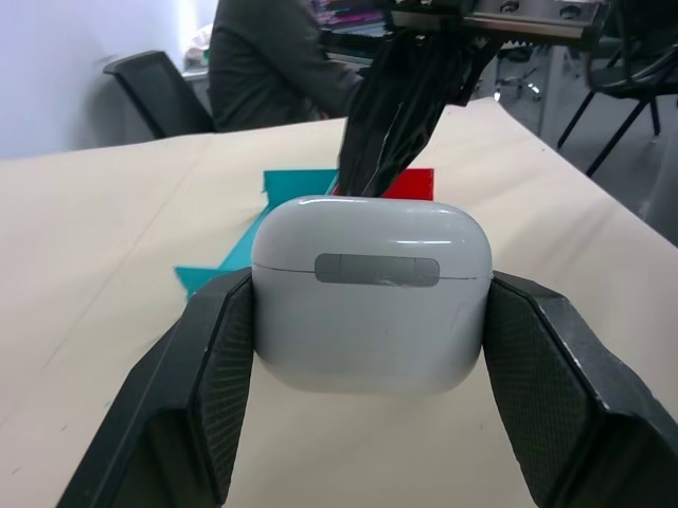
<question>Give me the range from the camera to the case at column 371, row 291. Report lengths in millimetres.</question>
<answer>roughly 85 millimetres</answer>
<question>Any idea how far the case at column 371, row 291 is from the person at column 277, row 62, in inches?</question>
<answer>roughly 36.7 inches</answer>
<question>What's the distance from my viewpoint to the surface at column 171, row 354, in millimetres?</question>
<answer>roughly 65 millimetres</answer>
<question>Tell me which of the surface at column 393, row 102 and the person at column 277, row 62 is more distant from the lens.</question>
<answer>the person at column 277, row 62</answer>
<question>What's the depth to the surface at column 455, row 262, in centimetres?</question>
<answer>roughly 8.5 centimetres</answer>
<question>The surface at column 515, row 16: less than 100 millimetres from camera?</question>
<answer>nope</answer>
